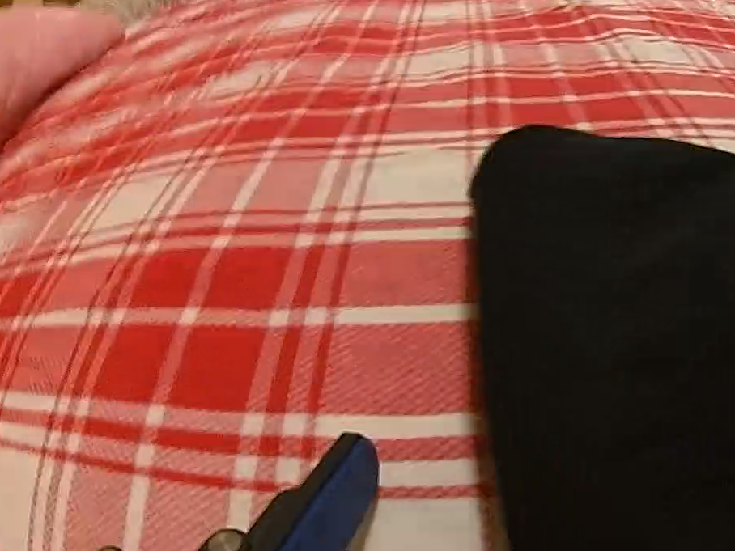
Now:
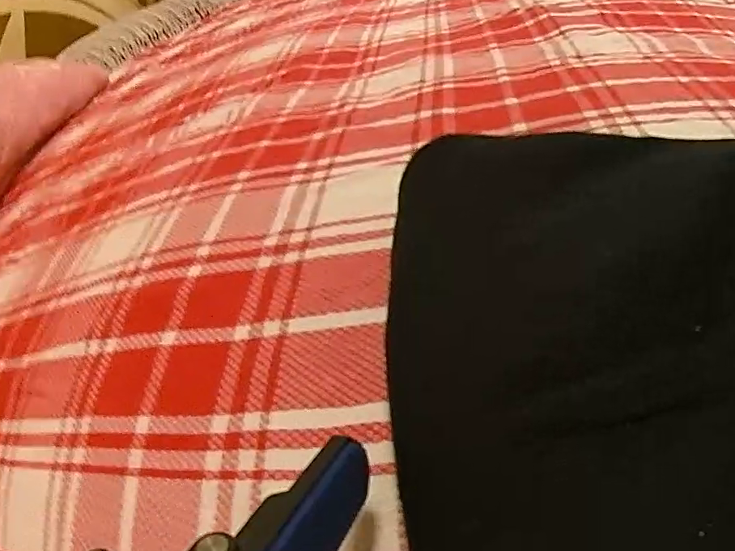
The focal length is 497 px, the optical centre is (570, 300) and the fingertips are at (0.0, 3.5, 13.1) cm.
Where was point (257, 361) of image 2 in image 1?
[299, 353]
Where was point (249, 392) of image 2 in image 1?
[290, 390]
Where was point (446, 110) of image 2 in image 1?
[500, 99]
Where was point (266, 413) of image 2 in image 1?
[313, 416]
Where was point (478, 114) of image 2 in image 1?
[536, 107]
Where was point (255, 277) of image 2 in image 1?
[293, 255]
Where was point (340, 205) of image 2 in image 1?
[390, 186]
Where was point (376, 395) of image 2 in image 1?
[450, 405]
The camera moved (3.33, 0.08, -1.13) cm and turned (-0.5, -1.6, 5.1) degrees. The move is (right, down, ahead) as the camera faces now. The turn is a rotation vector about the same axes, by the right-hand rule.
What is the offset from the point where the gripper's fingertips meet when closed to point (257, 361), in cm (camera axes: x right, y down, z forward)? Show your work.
In image 1: (299, 353)
Lens distortion: too large to triangulate
Estimated depth ≈ 15.2 cm
Right of the camera ≈ -11.2 cm
Down from the camera ≈ 2.2 cm
From the fingertips = (right, down, depth) − fingertips = (-11.2, 2.2, 15.2) − (0.0, 3.5, 13.1) = (-11.2, -1.3, 2.1) cm
Is that point where the fingertips would close? no
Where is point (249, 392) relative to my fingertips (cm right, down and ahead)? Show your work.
In image 1: (290, 390)
Lens distortion: too large to triangulate
Estimated depth ≈ 14.2 cm
Right of the camera ≈ -11.0 cm
Down from the camera ≈ 3.2 cm
From the fingertips = (right, down, depth) − fingertips = (-11.0, 3.2, 14.2) − (0.0, 3.5, 13.1) = (-11.0, -0.3, 1.1) cm
Is that point where the fingertips would close? no
